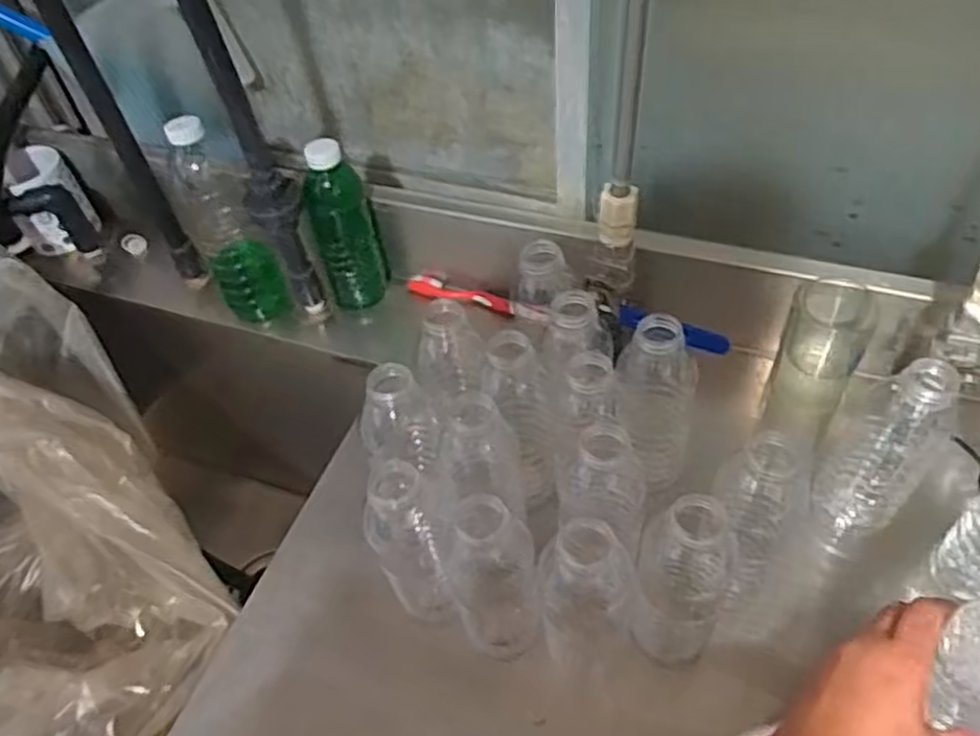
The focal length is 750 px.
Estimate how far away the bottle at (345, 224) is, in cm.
72.5
